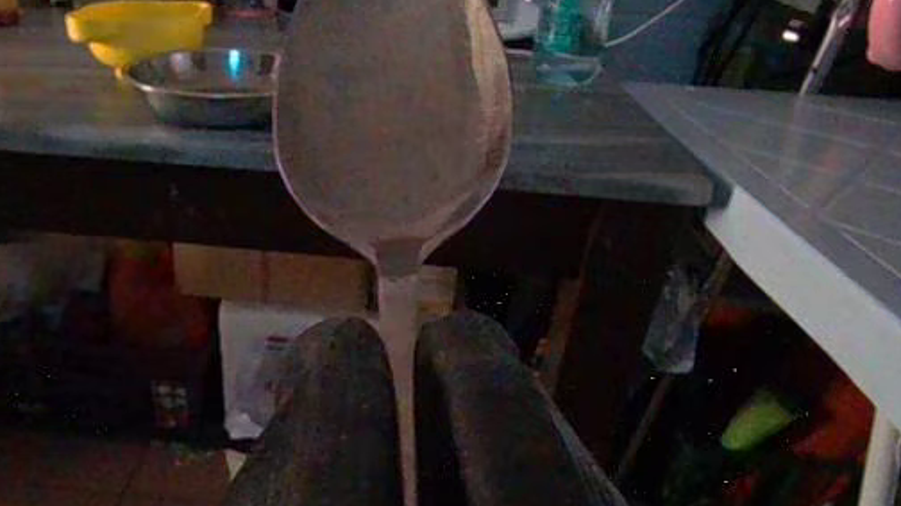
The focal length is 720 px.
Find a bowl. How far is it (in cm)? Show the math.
Pixel: (122, 31)
Opposite edges: (68, 34), (202, 34)
Size in pixels = 202 - 68 = 134 px
Real size ≈ 10.8 cm
Depth = focal length · real size / size in pixels = 720 · 10.8 / 134 = 58.0 cm
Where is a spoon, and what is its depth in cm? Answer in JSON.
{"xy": [392, 102], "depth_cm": 12.0}
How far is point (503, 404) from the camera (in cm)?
7.1
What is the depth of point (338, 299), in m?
1.077
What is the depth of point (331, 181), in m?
0.121
